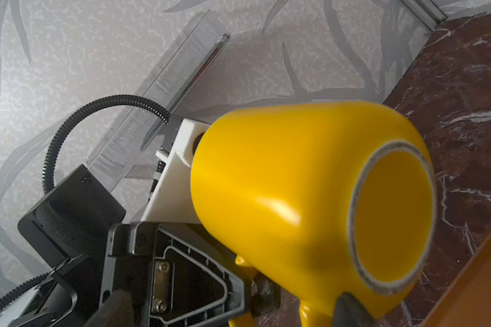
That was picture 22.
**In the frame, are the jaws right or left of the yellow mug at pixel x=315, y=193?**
left

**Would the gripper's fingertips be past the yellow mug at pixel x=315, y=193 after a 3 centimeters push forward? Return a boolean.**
True

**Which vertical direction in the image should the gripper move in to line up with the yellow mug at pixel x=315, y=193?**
up

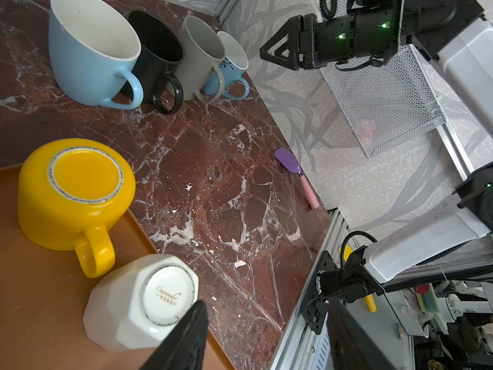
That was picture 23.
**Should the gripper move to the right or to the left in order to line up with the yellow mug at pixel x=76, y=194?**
left

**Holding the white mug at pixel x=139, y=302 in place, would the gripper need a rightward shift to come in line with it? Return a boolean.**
False

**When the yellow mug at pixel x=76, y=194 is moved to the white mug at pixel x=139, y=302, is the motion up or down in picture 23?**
down

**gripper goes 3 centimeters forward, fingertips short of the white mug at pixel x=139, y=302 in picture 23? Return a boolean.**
True

